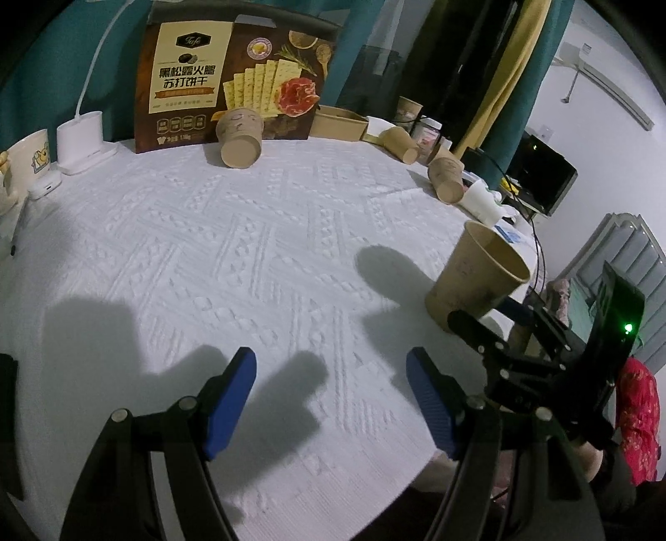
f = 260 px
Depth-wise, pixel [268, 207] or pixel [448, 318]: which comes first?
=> pixel [448, 318]
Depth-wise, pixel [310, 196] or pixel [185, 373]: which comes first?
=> pixel [185, 373]
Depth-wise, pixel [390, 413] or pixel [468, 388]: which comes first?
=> pixel [390, 413]
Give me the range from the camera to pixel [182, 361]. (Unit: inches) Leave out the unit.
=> 5
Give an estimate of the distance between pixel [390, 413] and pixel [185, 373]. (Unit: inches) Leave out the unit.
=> 5
